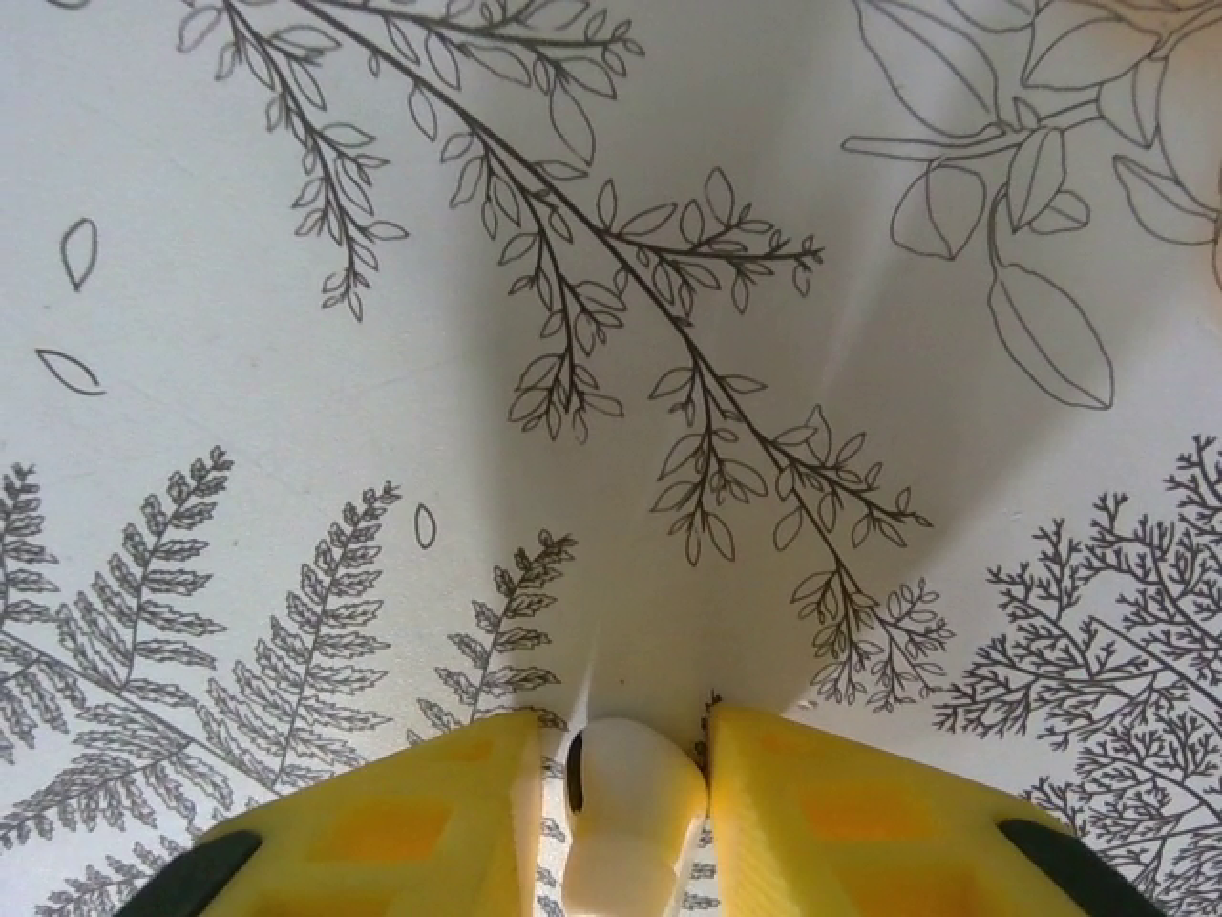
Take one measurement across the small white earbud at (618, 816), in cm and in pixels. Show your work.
True size: about 1.6 cm
Opposite edges: (570, 815), (703, 820)
Size in pixels = sqrt((703 - 570)^2 + (820 - 815)^2) = 133 px
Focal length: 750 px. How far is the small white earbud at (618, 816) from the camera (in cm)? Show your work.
Depth = focal length * true size / size in pixels = 750 * 1.6 / 133 = 9.0 cm
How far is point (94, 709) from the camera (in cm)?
8.9
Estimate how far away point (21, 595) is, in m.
0.084
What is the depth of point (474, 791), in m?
0.070
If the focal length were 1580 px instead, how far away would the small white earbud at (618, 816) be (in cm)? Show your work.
Depth = focal length * true size / size in pixels = 1580 * 1.6 / 133 = 19.0 cm
